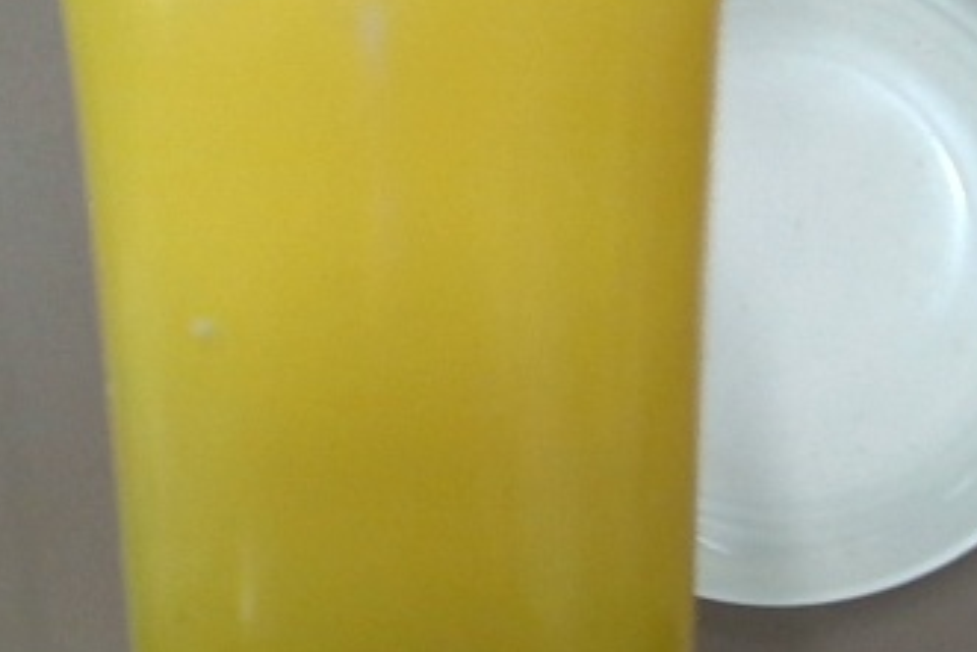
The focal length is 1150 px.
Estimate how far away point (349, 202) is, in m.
0.07
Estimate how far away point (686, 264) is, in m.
0.08
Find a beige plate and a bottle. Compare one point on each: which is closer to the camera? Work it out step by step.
Beige plate: at (931, 275), depth ≈ 32.1 cm
Bottle: at (388, 393), depth ≈ 7.3 cm
Depths: 7.3 < 32.1
Closer: bottle
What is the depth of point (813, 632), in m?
0.34
